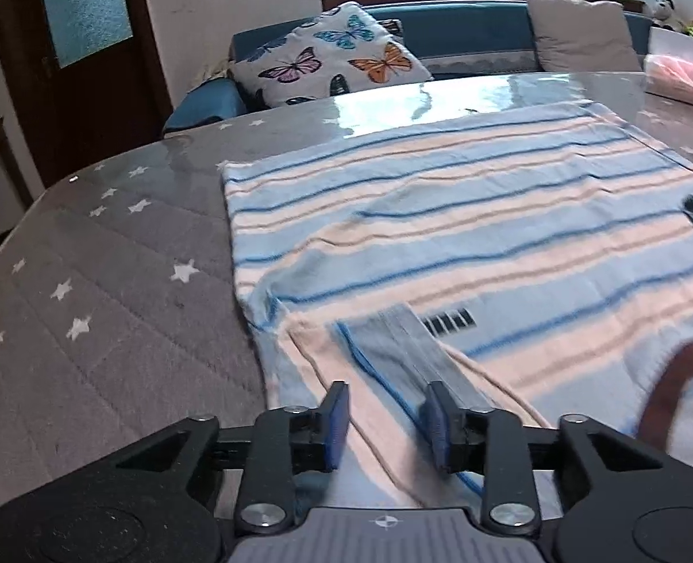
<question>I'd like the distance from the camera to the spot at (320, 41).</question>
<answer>~146.0 cm</answer>
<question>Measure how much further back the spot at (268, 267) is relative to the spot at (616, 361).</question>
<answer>~9.3 cm</answer>
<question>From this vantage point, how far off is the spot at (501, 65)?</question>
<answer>~181.1 cm</answer>
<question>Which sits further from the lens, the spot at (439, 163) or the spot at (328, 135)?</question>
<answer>The spot at (328, 135)</answer>
